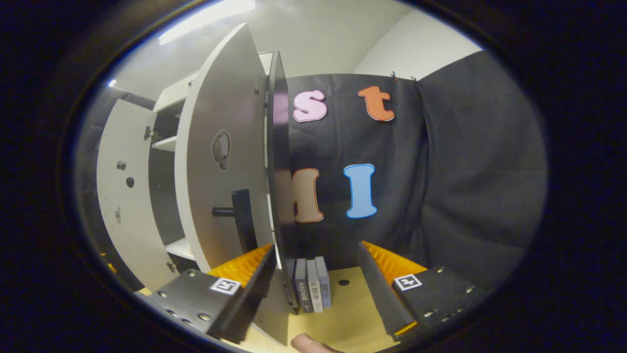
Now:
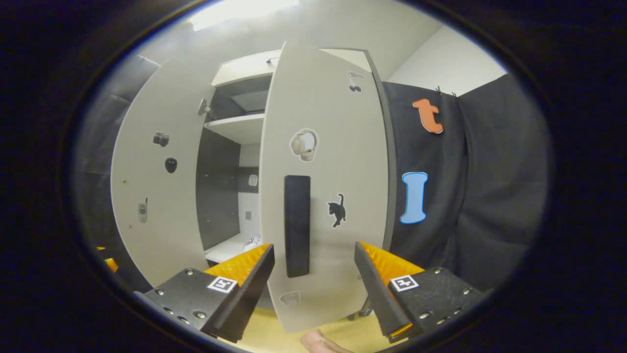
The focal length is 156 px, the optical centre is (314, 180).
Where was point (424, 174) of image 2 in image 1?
[370, 166]
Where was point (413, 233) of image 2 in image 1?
[363, 228]
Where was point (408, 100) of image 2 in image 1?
[354, 90]
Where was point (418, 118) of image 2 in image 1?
[364, 107]
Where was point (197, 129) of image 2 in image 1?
[145, 151]
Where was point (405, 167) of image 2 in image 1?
[349, 160]
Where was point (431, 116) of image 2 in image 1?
[380, 104]
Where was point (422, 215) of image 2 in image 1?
[372, 209]
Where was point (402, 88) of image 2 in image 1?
[351, 77]
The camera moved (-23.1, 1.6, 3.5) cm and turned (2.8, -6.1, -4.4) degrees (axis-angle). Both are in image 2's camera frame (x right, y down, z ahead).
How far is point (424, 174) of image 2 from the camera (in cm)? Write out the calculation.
Match in image 1: (370, 166)
Lens distortion: too large to triangulate
Estimated depth: about 71.7 cm
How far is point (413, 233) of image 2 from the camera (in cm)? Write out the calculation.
Match in image 1: (363, 228)
Lens distortion: too large to triangulate
Estimated depth: about 71.6 cm
